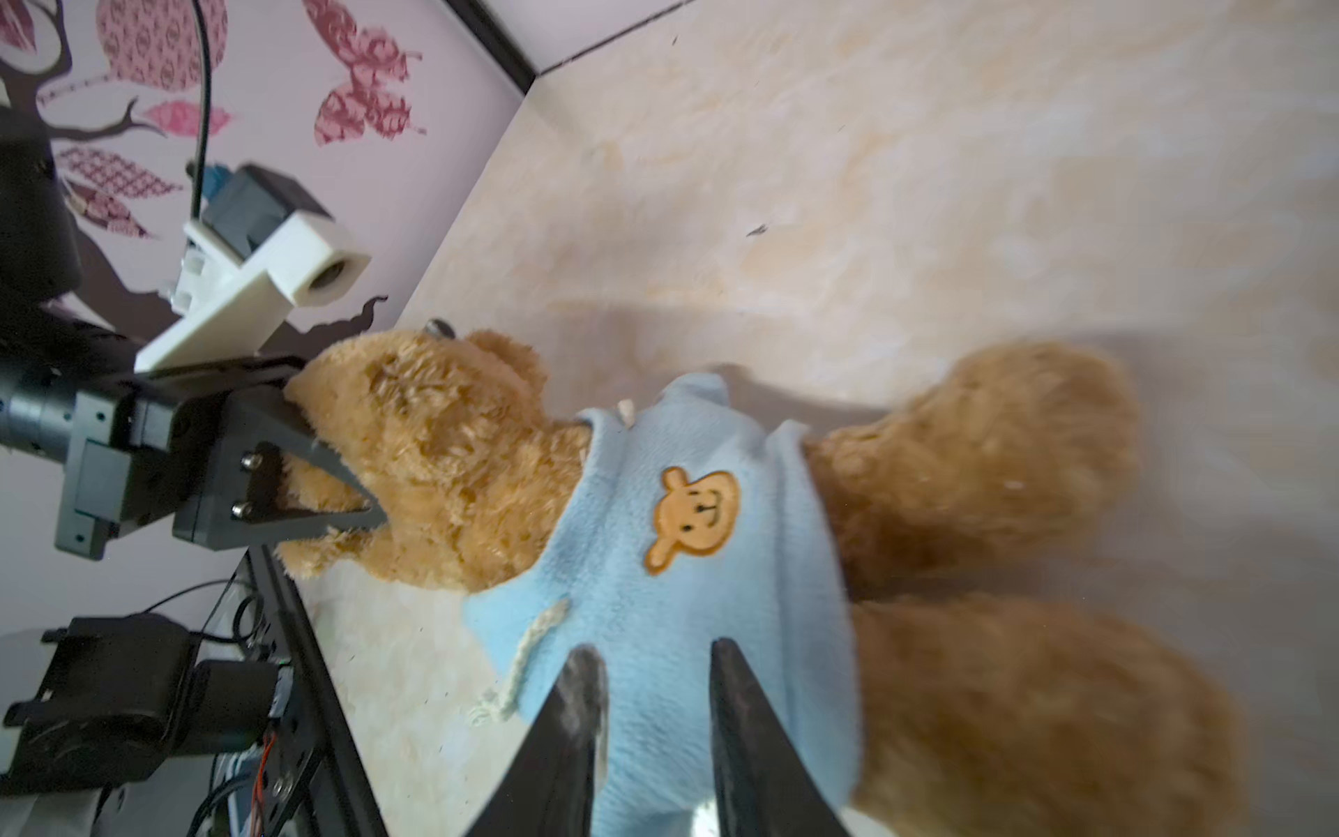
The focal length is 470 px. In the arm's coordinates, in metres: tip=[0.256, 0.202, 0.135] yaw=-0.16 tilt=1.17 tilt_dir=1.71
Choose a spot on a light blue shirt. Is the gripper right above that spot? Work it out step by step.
Light blue shirt: pixel (760, 594)
Where the gripper would land: (833, 701)
Offset right in the picture ≈ 0.010 m (measured in the arm's xy plane; from this camera angle, the point appears left of the landing spot)
Offset up in the picture ≈ 0.019 m
Picture right, in the arm's axes = (cos(yaw), sin(yaw)) = (cos(-0.16), sin(-0.16)) = (0.987, -0.159)
Picture up, in the arm's axes = (-sin(yaw), cos(yaw)) = (0.159, 0.987)
Move = offset right * picture right + offset up * picture up = 0.010 * (0.987, -0.159) + 0.019 * (0.159, 0.987) = (0.013, 0.017) m
Target = tip + move = (0.256, 0.202) + (0.013, 0.017) = (0.269, 0.219) m
Length of the move = sqrt(0.013^2 + 0.017^2) = 0.021 m
Lined up (within 0.02 m)? 0.021 >= 0.02, so no
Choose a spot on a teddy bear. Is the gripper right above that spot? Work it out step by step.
Teddy bear: pixel (653, 530)
Where the gripper would land: (833, 701)
Offset right in the picture ≈ -0.021 m
Offset up in the picture ≈ 0.040 m
Picture right, in the arm's axes = (cos(yaw), sin(yaw)) = (cos(-0.16), sin(-0.16)) = (0.987, -0.159)
Picture up, in the arm's axes = (-sin(yaw), cos(yaw)) = (0.159, 0.987)
Move = offset right * picture right + offset up * picture up = -0.021 * (0.987, -0.159) + 0.040 * (0.159, 0.987) = (-0.014, 0.043) m
Target = tip + move = (0.256, 0.202) + (-0.014, 0.043) = (0.242, 0.245) m
Length of the move = sqrt((-0.014)^2 + 0.043^2) = 0.045 m
Lined up (within 0.02 m)? 0.045 >= 0.02, so no
